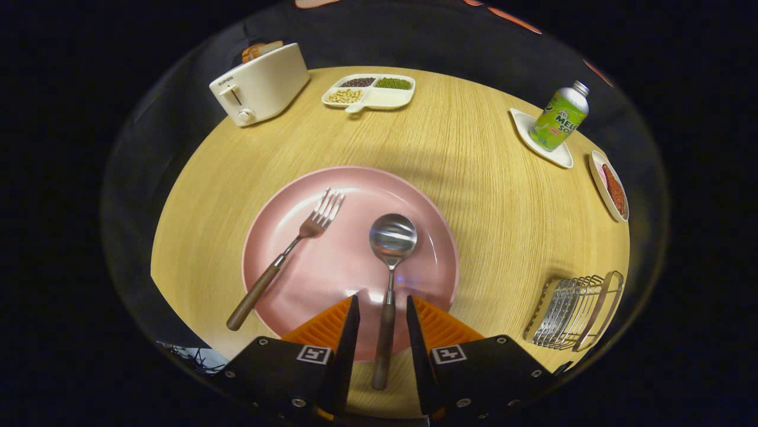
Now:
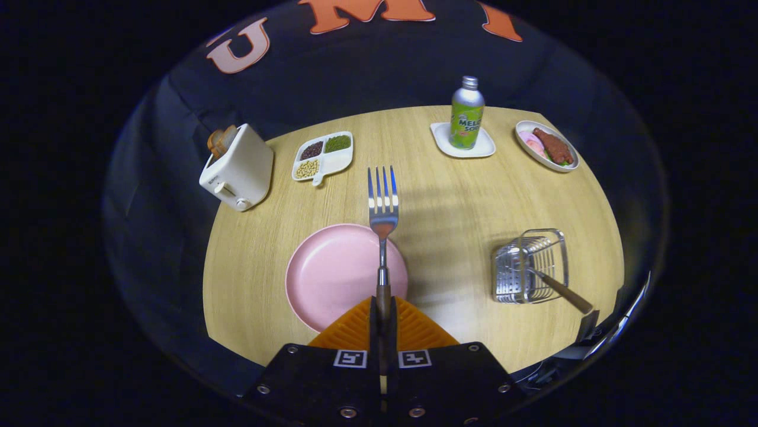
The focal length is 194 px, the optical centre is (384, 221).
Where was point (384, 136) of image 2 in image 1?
[453, 97]
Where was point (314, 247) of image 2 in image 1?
[316, 190]
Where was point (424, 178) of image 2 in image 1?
[497, 157]
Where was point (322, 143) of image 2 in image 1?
[374, 79]
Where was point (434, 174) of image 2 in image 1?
[510, 158]
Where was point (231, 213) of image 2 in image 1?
[230, 127]
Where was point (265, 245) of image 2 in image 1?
[246, 173]
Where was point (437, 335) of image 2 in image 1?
on the gripper
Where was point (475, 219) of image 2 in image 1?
[543, 233]
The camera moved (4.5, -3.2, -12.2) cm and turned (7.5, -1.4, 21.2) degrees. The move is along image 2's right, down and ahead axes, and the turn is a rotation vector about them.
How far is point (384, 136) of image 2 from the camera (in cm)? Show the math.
Same point in image 1: (453, 97)
Lens distortion: too large to triangulate
Depth by eye ≈ 43.8 cm
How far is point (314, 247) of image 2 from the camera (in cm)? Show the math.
Same point in image 1: (316, 190)
Lens distortion: small
Without the rotation = (316, 190) rotated by (-7.5, 1.4, -21.2) degrees = (320, 241)
Shift in x = 320 − 314 = 6 px, too small to triangulate
Depth by eye ≈ 31.4 cm
